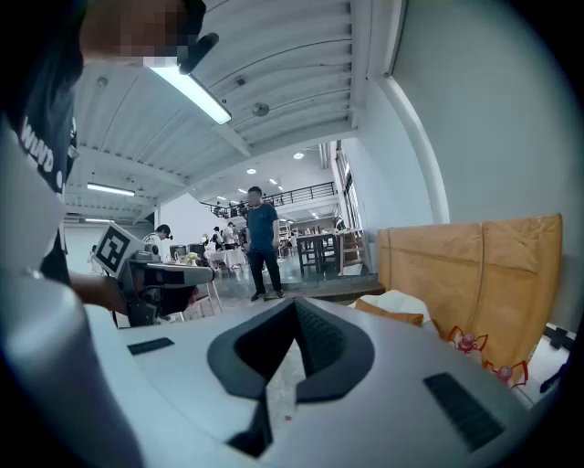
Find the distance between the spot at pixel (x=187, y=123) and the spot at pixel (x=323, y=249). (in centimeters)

323 centimeters.

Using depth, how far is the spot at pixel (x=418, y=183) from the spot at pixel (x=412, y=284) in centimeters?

94 centimeters.

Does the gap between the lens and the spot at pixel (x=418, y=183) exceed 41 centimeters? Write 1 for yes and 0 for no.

1

